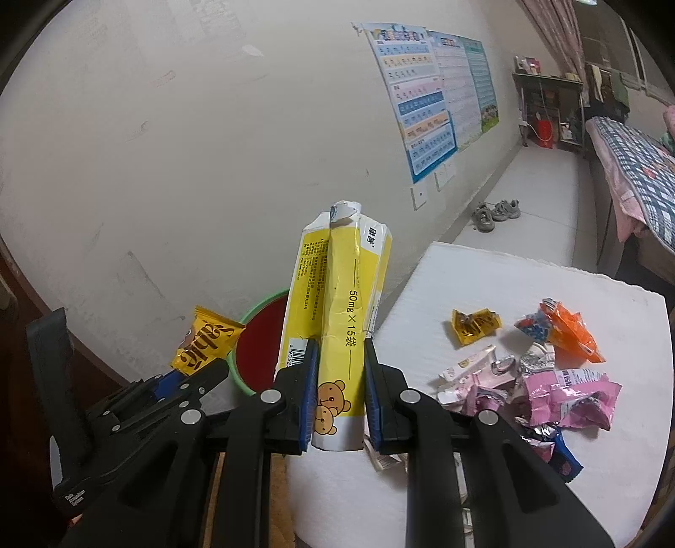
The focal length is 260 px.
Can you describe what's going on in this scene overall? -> A dark gripper is holding a yellow carton beside a white table with crumpled, colourful wrappers scattered on it. Another gripper on the left holds a small yellow wrapper near a round bin with a green rim. Behind them are a pale wall with posters, a pair of shoes on the floor and a bed.
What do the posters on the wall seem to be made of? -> They seem to be made of paper.
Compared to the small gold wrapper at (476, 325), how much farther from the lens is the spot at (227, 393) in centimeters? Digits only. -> 29.9
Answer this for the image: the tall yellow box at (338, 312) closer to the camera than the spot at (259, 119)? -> Yes
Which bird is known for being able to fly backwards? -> The hummingbird
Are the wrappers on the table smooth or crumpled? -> Mostly crumpled
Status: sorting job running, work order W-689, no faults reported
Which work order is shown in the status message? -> The work order is W-689.
